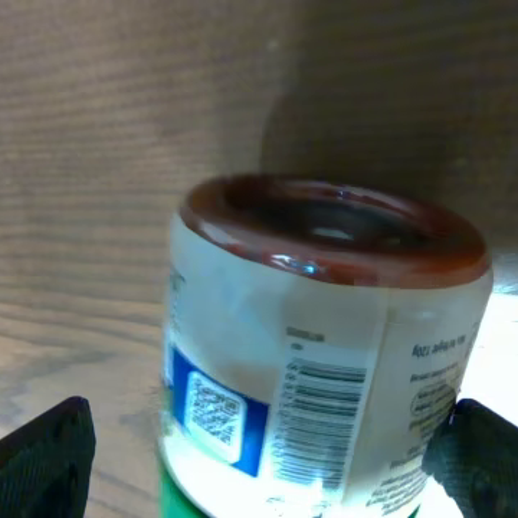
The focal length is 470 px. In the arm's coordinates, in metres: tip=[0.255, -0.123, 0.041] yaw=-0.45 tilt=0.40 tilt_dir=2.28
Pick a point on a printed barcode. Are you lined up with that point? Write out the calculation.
Printed barcode: at (324, 387)
Going straight down, the gripper lands at: (261, 424)
Gap right in the image ≈ 0.015 m
Gap up in the image ≈ 0.019 m
Image right, in the arm's axes = (cos(yaw), sin(yaw)) = (cos(-0.45), sin(-0.45)) = (0.900, -0.435)
Image up, in the arm's axes = (-sin(yaw), cos(yaw)) = (0.435, 0.900)
Move = gap right × image right + gap up × image up = 0.015 × (0.900, -0.435) + 0.019 × (0.435, 0.900) = (0.022, 0.011) m
Goal = tip + move = (0.255, -0.123) + (0.022, 0.011) = (0.277, -0.112) m
Distance to move = √(0.022² + 0.011²) = 0.025 m
Lined up (within 0.02 m)? 0.025 ≥ 0.02, so no
